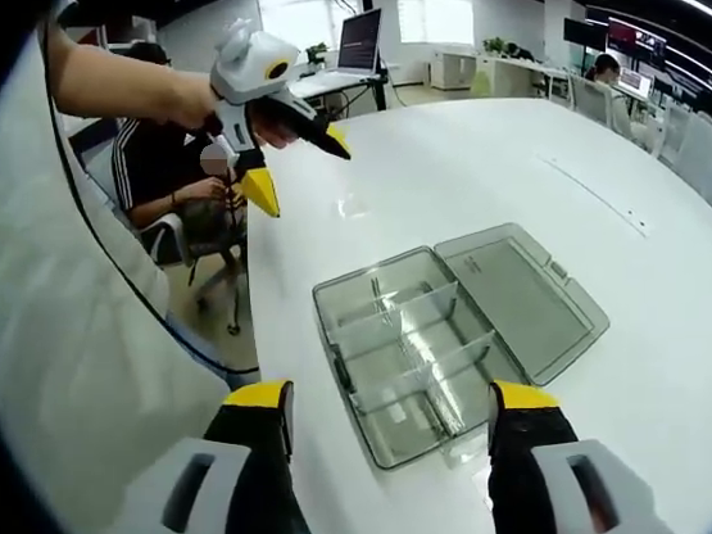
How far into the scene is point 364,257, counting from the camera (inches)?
approx. 12.6 in
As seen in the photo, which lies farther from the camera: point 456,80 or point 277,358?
point 456,80
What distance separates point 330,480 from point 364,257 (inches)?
approx. 9.5 in
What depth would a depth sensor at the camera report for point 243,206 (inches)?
approx. 34.7 in
